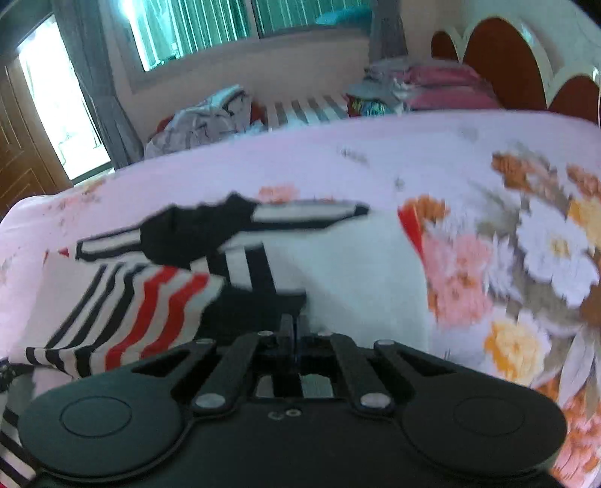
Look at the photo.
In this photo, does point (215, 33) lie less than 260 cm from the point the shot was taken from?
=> yes
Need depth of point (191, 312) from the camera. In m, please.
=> 0.217 m
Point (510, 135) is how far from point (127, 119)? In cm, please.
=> 210.1 cm
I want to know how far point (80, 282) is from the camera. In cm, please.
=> 27.5 cm
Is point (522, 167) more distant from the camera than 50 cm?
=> no
